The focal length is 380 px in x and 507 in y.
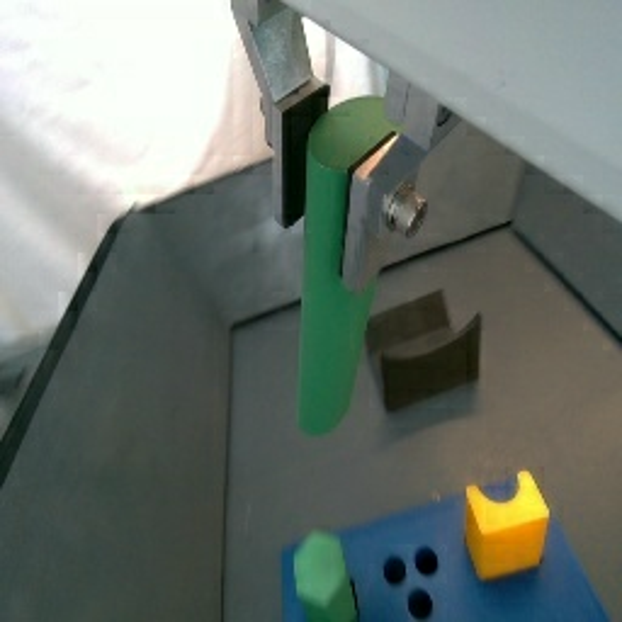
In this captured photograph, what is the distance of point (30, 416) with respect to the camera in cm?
36.3

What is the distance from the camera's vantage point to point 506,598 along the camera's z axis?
27.9 cm

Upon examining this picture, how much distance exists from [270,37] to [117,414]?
38.9 centimetres

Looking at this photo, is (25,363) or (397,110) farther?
(25,363)

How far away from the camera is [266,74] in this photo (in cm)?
12.2

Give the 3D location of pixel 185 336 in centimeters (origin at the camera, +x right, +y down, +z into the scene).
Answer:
(-17.5, 2.5, 56.6)

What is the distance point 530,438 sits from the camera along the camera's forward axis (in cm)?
40.5

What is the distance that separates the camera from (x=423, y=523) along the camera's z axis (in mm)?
328

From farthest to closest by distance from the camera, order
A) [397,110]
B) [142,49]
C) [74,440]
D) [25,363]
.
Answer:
[25,363] > [142,49] > [74,440] > [397,110]

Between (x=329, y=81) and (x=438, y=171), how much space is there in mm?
249

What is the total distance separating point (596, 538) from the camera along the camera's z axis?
1.095 ft

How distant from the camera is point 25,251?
30.65 inches

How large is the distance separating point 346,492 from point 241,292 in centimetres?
33.4

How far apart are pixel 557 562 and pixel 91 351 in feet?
1.58

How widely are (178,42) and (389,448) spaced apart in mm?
612

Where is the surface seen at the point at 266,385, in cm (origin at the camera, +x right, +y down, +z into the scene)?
(-5.5, 7.8, 55.6)

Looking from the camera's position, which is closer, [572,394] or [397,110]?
[397,110]

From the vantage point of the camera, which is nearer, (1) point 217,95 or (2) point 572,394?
(2) point 572,394

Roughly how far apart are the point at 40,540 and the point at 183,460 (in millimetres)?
152

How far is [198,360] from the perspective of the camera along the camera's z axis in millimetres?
554

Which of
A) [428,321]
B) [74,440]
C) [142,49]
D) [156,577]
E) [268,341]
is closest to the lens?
[156,577]

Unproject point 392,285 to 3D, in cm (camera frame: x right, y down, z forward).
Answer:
(14.6, -3.5, 62.7)

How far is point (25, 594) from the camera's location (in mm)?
284
